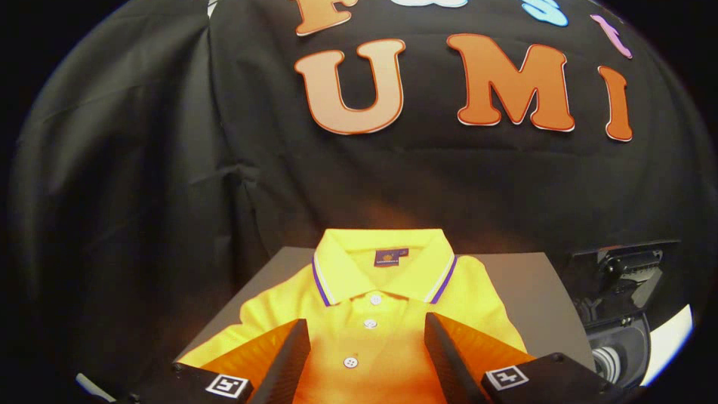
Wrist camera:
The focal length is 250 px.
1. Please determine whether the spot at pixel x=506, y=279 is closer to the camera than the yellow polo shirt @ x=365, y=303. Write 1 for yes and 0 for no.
0
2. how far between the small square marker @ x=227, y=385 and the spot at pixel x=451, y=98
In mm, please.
I'd say 744mm.
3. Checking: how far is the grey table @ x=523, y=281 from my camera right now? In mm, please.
Looks like 242mm.
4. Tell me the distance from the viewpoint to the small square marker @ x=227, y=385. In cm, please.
5.5cm.
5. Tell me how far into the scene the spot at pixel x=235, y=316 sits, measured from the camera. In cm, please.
Looks like 22.4cm.
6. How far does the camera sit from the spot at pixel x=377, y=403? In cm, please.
Its depth is about 10.4cm.
